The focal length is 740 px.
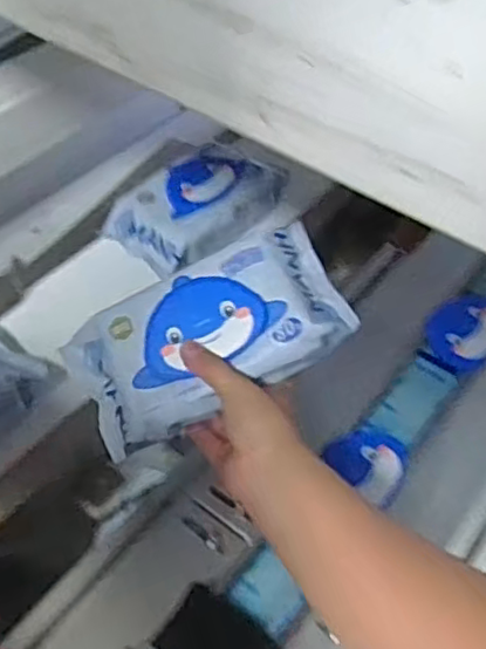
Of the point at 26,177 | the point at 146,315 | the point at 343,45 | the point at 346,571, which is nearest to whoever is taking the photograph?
the point at 343,45

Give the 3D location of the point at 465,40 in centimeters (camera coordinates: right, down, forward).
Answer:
(5.1, -6.5, 16.0)

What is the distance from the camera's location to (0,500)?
683 mm

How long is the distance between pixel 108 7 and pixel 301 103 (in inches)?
3.25

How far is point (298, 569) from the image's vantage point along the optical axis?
464mm

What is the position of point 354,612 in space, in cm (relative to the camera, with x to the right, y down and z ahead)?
(6.5, 16.5, 44.0)

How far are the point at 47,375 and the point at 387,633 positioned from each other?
41.5 centimetres

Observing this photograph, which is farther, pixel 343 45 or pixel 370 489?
pixel 370 489

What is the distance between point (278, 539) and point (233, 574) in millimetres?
121

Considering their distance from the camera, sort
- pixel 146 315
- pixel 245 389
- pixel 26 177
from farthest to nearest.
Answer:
pixel 26 177 > pixel 146 315 > pixel 245 389

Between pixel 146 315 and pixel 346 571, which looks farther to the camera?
pixel 146 315

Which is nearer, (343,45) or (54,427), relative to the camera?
(343,45)

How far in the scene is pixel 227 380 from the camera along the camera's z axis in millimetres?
529

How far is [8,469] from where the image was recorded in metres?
0.69

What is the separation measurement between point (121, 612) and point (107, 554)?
1.83 inches

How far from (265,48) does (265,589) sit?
457 millimetres

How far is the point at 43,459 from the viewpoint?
70.8cm

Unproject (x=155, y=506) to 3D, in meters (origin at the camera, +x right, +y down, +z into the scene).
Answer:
(-0.069, 0.145, 0.621)

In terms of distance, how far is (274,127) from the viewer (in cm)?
22.3

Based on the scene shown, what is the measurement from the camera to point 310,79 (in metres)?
0.20

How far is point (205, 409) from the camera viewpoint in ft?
1.80

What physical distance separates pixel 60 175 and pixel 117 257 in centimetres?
47.8

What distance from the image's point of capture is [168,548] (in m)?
0.59
